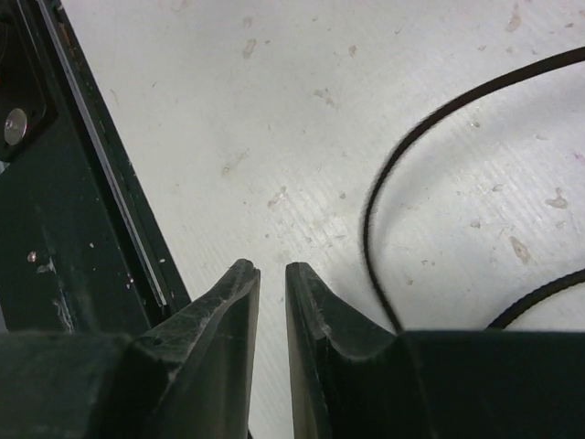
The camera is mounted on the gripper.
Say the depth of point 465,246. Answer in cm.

17.1 centimetres

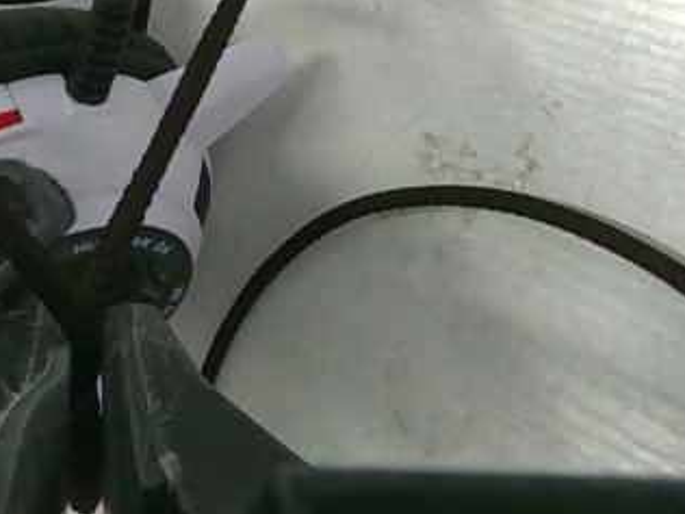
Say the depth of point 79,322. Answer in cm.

12.6 centimetres

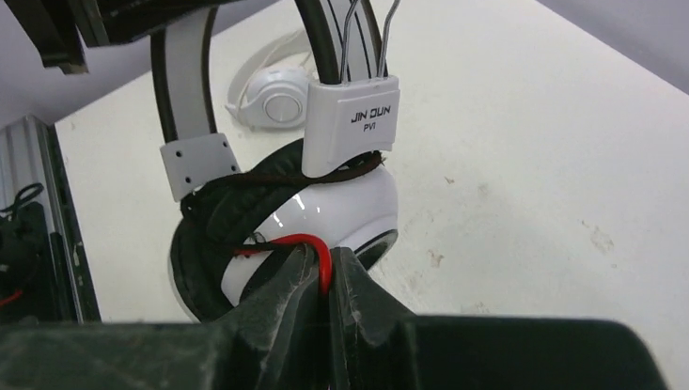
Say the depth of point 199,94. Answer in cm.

24.5 centimetres

